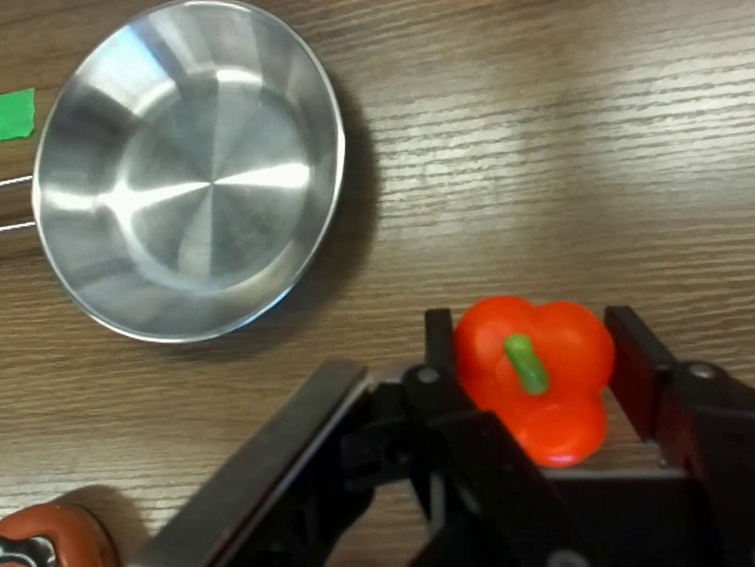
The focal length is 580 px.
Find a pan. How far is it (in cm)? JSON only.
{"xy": [185, 179], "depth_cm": 24.9}
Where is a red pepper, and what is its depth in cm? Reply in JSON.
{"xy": [535, 351], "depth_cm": 15.1}
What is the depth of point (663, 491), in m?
0.093
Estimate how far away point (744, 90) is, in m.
0.204
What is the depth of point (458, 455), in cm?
9.2
